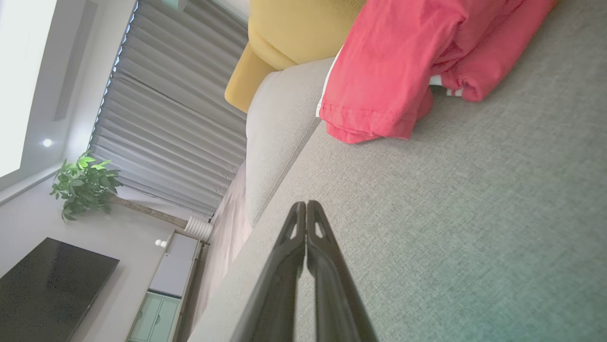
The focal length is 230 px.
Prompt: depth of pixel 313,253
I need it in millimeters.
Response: 76 millimeters

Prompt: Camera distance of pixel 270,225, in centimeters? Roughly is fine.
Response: 37 centimeters

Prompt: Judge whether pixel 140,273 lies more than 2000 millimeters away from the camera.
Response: Yes

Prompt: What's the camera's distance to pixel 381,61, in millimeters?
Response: 189 millimeters

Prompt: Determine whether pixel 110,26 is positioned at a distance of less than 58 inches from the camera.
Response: No

